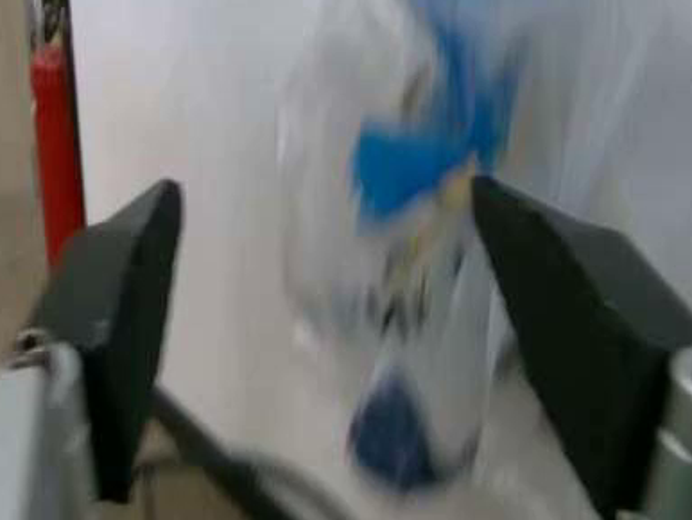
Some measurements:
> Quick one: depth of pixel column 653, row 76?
13.2in
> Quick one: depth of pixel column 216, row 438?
30.7in
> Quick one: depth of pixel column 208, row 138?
27.0in
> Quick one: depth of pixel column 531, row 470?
16.4in
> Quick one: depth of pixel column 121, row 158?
33.9in
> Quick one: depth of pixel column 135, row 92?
31.5in
